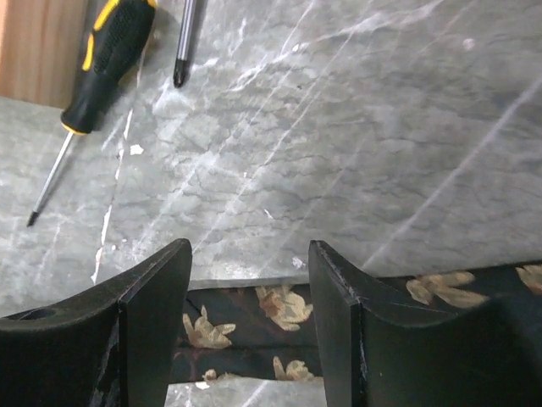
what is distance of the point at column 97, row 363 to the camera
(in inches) 2.5 inches
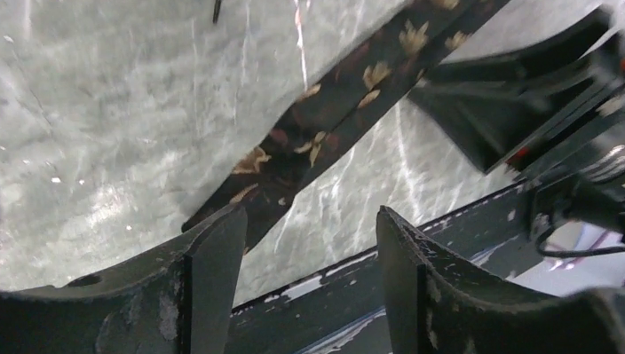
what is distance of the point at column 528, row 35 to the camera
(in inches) 14.2 inches
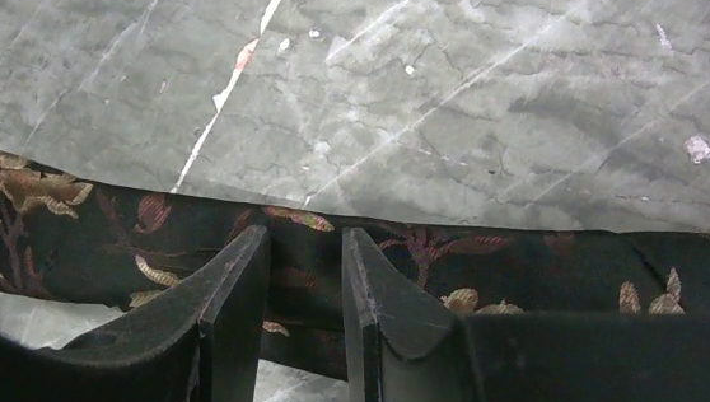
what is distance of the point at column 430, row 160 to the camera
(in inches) 6.0 inches
